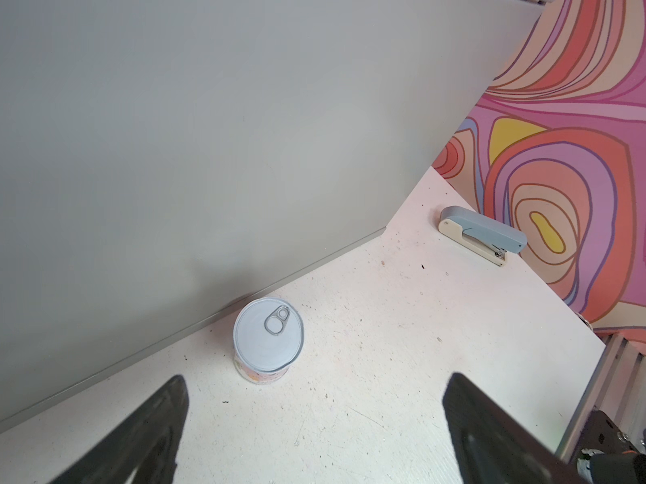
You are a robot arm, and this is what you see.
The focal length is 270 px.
> Which one is closer to the lens, the stapler seen at (479, 234) or the pink-labelled can seen at (269, 339), in this image?
the pink-labelled can
> Depth of the point at (227, 249) from the viewer?
0.230 m
> What depth would a depth sensor at the camera report for the point at (367, 413)?
0.330 m
> From the camera, how far is the point at (160, 303)?
0.231 m
> From where this photo was taken, how far away is the point at (208, 139)?
0.139 m
